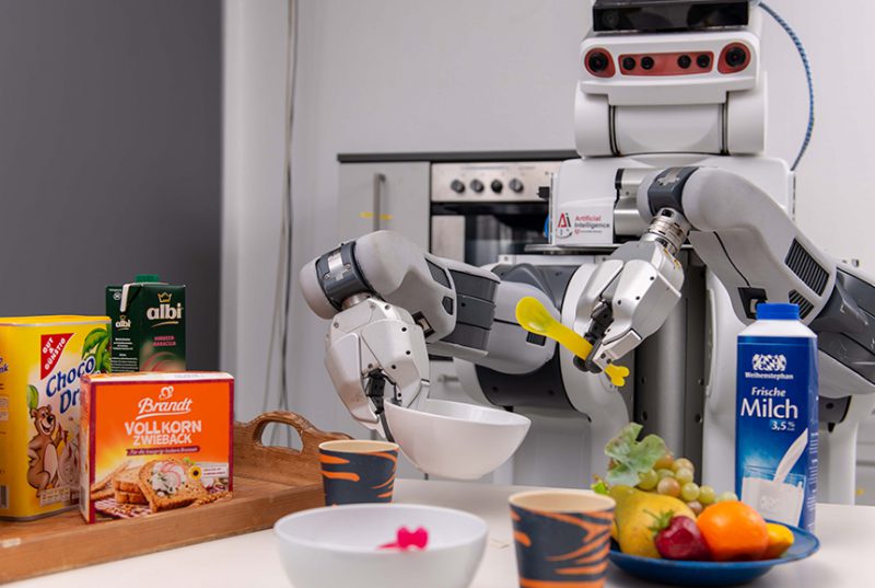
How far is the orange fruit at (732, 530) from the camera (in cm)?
71.1
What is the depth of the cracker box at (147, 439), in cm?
87.4
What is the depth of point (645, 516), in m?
0.734
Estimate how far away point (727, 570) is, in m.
0.708
